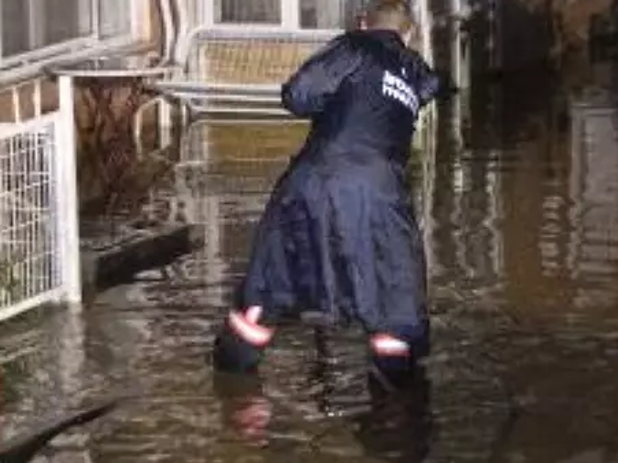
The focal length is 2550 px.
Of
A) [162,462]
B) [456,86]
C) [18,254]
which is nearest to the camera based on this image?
[162,462]

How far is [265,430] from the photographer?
9.85 m

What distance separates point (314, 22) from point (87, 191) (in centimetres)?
444

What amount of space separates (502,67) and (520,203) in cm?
698

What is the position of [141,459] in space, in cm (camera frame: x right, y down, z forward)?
(-62, 84, 948)

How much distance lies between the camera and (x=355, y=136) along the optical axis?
33.8 feet

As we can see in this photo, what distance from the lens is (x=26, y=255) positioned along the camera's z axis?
11.8 m

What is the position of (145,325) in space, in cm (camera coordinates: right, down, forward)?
(-75, 43, 1182)

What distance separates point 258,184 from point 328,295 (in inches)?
226

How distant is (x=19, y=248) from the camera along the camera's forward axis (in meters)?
11.7

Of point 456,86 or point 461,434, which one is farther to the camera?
point 456,86

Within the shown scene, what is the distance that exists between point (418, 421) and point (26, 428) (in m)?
1.52

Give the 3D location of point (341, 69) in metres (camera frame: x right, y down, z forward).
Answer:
(0.13, -0.66, 10.37)

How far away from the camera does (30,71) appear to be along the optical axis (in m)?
16.6

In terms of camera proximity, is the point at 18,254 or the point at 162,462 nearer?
the point at 162,462

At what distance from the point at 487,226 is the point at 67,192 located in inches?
132

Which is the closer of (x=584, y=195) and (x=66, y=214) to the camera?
(x=66, y=214)

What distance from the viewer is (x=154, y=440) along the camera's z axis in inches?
384

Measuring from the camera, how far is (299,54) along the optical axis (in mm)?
18684

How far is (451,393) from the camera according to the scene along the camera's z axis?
10.4m

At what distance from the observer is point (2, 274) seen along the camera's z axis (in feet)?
37.8

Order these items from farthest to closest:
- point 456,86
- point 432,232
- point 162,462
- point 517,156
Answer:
1. point 456,86
2. point 517,156
3. point 432,232
4. point 162,462

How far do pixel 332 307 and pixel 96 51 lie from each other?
7681mm
